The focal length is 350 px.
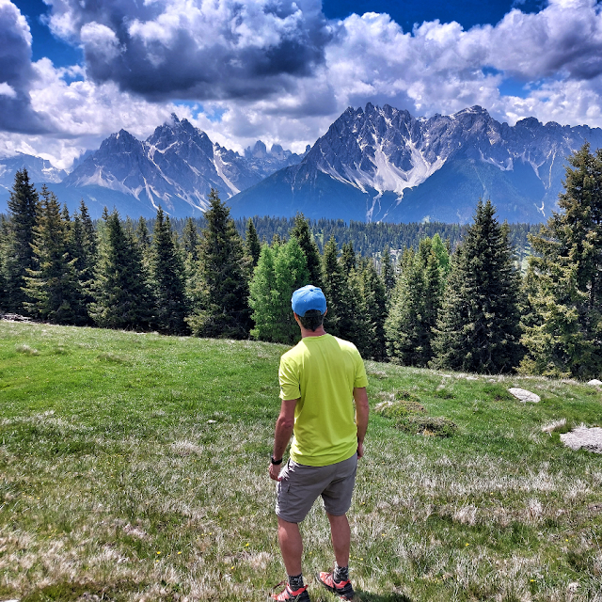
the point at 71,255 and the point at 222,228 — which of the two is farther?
the point at 71,255

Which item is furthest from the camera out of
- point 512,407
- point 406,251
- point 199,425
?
point 406,251

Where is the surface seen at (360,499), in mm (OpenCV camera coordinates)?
(1199, 3975, 6957)

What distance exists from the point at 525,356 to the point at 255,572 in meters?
32.4

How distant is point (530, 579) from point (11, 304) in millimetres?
60084

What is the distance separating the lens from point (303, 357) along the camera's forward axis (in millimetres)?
3717

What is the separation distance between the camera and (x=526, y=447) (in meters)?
11.0

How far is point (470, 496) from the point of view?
22.5 ft

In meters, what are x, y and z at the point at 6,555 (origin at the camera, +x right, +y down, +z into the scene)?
(-3.50, 3.02, 4.12)

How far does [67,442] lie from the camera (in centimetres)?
871

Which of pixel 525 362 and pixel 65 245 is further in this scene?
pixel 65 245

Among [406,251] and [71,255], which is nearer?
[71,255]

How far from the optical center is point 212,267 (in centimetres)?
3869

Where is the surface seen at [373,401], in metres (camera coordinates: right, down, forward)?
(3.41, 4.68, 16.20)

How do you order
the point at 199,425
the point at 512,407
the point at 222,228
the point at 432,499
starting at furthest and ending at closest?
the point at 222,228
the point at 512,407
the point at 199,425
the point at 432,499

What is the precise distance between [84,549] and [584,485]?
9132 mm

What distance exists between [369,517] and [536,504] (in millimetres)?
2976

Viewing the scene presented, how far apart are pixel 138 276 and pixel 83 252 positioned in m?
15.0

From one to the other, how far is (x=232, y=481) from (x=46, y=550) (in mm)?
3667

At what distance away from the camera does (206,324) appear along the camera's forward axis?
38375 millimetres

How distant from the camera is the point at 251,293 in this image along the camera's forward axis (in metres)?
38.1

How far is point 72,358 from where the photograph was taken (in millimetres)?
16422

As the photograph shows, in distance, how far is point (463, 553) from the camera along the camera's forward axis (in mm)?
4789
